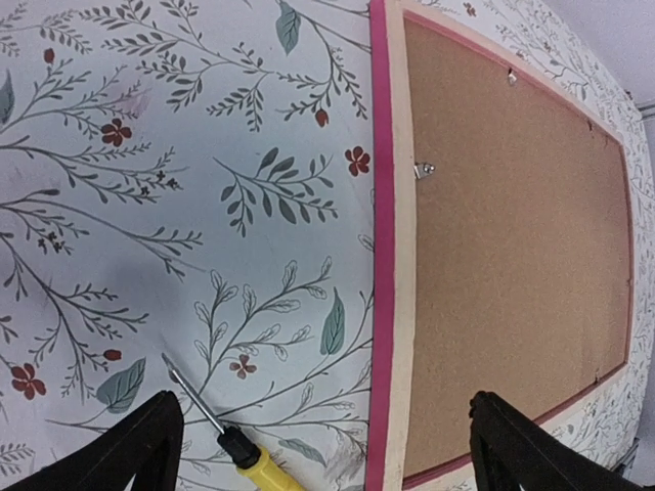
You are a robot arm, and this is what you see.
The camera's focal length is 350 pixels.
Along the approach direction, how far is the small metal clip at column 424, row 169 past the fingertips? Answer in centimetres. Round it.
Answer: Approximately 13cm.
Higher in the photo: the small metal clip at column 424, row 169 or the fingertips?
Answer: The small metal clip at column 424, row 169 is higher in the photo.
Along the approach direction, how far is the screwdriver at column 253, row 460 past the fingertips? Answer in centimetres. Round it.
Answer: Approximately 2cm.
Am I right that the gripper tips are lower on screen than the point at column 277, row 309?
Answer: Yes.
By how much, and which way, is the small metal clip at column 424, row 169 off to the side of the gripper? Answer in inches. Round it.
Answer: Just about 2in to the right.
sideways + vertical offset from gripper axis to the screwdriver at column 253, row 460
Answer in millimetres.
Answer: You'd move 34mm to the left and 66mm down.
